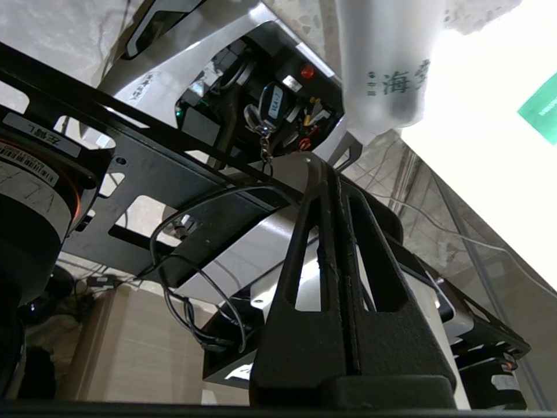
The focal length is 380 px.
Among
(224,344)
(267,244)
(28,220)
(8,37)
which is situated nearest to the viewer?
(28,220)

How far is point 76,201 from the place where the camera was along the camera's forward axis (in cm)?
26.2

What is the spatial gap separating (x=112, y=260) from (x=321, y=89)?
66.6 centimetres

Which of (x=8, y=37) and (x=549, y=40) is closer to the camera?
(x=549, y=40)

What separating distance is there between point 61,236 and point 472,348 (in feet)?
1.797

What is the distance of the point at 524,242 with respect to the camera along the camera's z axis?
245mm

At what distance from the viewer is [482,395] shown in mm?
521

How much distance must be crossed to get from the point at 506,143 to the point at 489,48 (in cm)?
5.3

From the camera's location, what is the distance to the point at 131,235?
0.328m

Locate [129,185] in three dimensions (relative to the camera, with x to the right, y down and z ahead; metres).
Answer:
(-0.108, -0.017, 0.283)

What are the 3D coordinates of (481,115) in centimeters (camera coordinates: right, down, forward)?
(9.0, -4.2, 16.3)

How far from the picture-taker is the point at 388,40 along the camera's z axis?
0.405ft

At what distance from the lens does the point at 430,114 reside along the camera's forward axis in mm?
166

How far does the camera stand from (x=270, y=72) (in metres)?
0.869

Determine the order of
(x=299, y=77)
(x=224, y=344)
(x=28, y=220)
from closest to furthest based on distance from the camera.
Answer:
(x=28, y=220) < (x=224, y=344) < (x=299, y=77)

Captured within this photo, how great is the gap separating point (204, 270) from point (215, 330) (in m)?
0.142

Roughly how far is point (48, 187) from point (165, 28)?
0.658 metres

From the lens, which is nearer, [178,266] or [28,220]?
[28,220]

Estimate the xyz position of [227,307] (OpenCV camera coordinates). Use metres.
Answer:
(-0.055, 0.109, 0.420)

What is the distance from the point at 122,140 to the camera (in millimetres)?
255

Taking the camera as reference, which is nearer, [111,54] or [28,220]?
[28,220]

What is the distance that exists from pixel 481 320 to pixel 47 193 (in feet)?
1.680

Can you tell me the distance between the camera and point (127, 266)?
354mm
